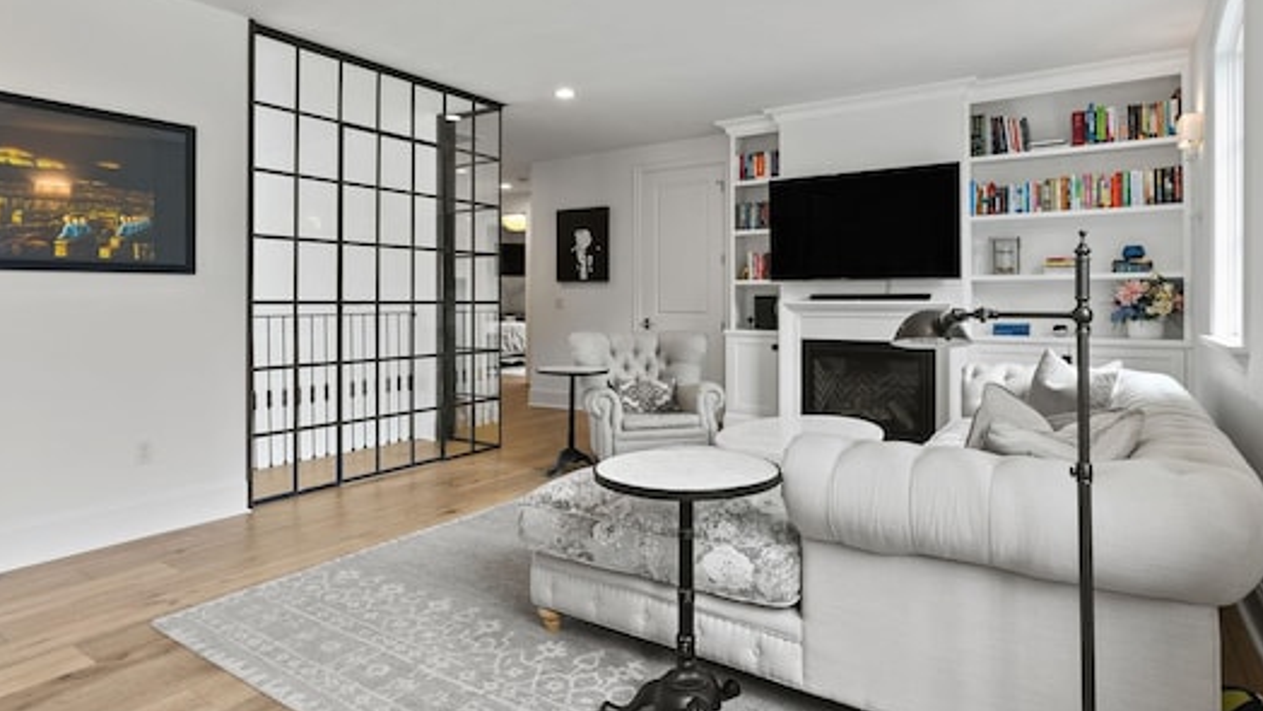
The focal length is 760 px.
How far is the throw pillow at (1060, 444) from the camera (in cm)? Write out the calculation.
Edges: (983, 445), (1142, 430)
Physical span ≈ 39.1 cm
Apparent span = √((1142 − 983)² + (445 − 430)²) = 160 px
Distance from the camera = focal length × physical span / apparent span = 760 × 39.1 / 160 = 185.7 cm
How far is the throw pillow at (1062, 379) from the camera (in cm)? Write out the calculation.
Edges: (1029, 382), (1118, 382)
Physical span ≈ 34.3 cm
Apparent span = 1118 − 1029 = 89 px
Distance from the camera = focal length × physical span / apparent span = 760 × 34.3 / 89 = 292.9 cm
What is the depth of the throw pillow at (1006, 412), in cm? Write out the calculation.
Edges: (968, 431), (1052, 431)
Physical span ≈ 23.1 cm
Apparent span = 1052 − 968 = 84 px
Distance from the camera = focal length × physical span / apparent span = 760 × 23.1 / 84 = 209.0 cm
